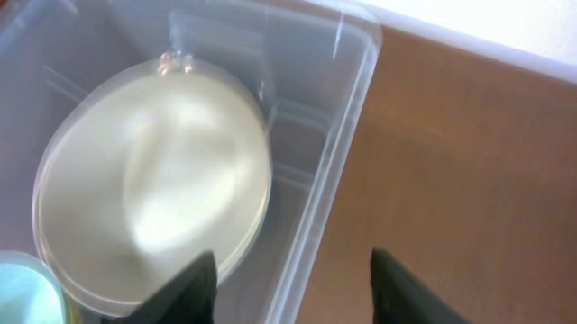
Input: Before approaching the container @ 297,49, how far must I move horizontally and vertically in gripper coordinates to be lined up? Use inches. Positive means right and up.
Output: (0.3, 2.2)
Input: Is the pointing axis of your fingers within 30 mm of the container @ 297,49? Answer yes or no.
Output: No.
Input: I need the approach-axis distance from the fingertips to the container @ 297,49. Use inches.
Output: 7.1
